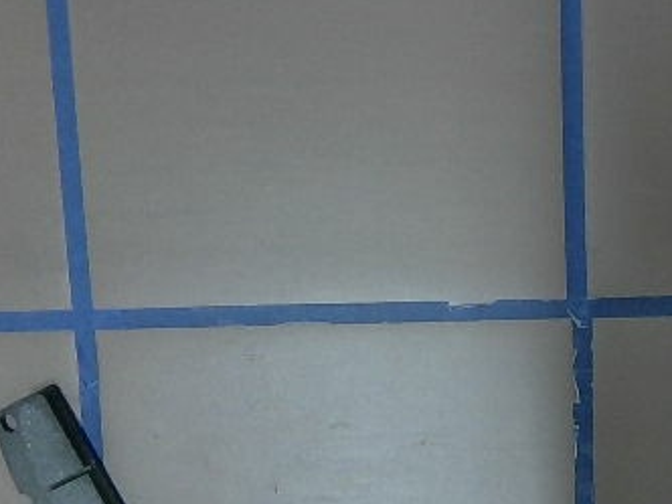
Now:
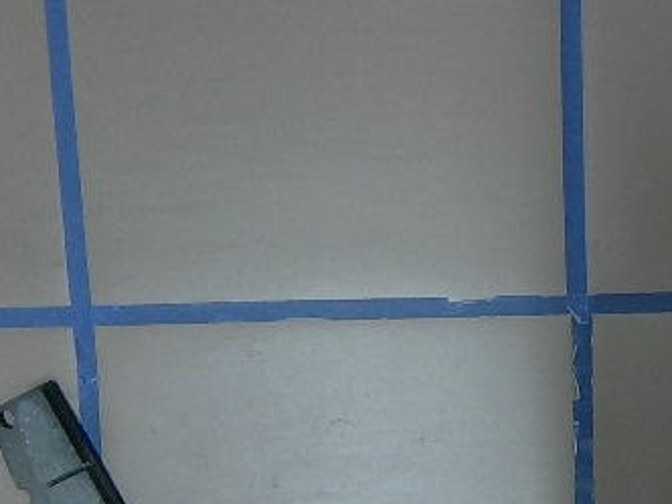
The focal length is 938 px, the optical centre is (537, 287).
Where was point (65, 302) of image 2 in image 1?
[67, 306]
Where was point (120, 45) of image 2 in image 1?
[122, 50]
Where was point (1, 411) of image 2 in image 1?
[2, 415]
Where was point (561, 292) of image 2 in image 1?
[562, 296]
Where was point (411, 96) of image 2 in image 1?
[412, 100]
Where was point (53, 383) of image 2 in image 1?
[55, 387]
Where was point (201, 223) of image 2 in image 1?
[202, 227]
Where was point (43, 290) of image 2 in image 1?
[45, 294]
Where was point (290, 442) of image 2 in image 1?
[291, 445]
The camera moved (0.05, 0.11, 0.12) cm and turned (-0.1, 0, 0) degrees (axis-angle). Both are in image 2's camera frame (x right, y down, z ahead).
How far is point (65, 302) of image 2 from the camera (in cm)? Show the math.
Same point in image 1: (67, 306)
Lens distortion: small
Without the rotation = (67, 306) rotated by (0.1, 0, 0) degrees = (67, 304)
Disparity in x = 67 - 65 = 2 px, too small to triangulate
Depth by eye ≈ 45.4 cm
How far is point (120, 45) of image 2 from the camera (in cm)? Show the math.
Same point in image 1: (122, 50)
Lens distortion: small
Without the rotation = (122, 50) rotated by (0.1, 0, 0) degrees = (122, 48)
Disparity in y = 48 - 45 = 3 px, too small to triangulate
Depth by eye ≈ 44.1 cm
